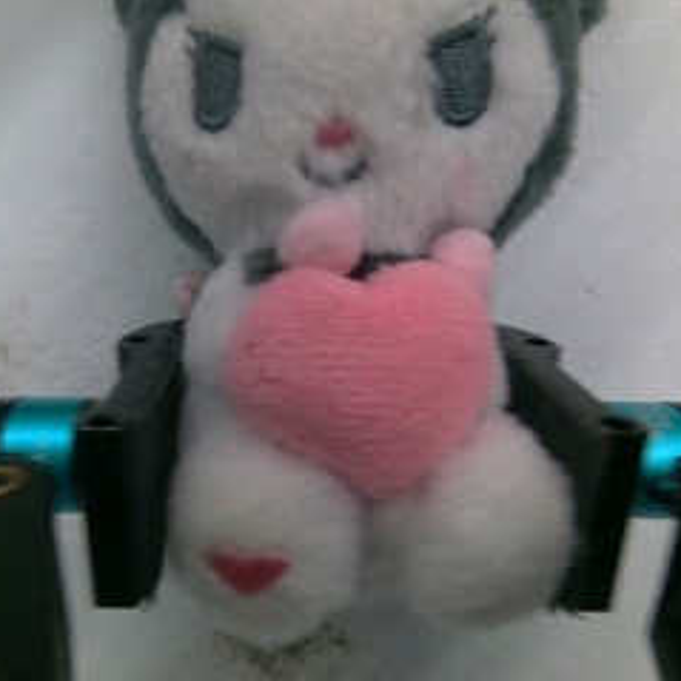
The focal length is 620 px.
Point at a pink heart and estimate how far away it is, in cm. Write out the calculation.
Pixel: (360, 371)
Edge pixels: (307, 458), (422, 261)
Size in the image = sqrt((422 - 307)**2 + (458 - 261)**2) = 228 px
True size ~ 2.4 cm
Distance = focal length * true size / size in the image = 620 * 2.4 / 228 = 6.5 cm
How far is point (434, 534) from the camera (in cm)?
6.3
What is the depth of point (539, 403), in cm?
7.1
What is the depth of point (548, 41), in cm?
7.1
